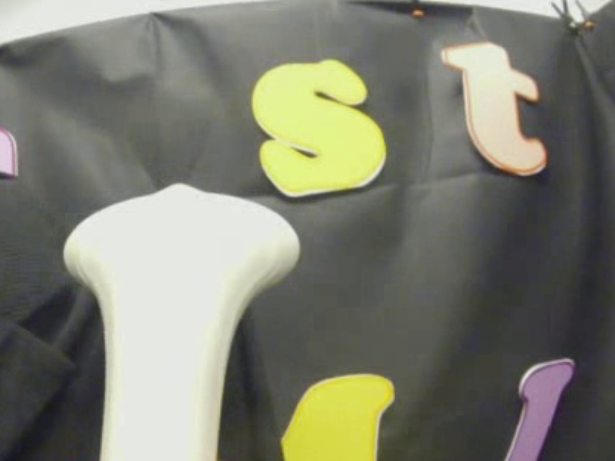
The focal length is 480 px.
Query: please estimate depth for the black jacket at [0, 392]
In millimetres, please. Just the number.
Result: 193
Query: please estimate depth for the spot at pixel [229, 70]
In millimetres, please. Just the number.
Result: 720
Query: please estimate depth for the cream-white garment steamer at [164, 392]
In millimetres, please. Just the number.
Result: 117
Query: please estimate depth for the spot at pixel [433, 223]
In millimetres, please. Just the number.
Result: 687
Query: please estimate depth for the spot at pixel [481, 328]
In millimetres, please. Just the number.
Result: 660
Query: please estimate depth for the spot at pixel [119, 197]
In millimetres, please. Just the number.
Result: 647
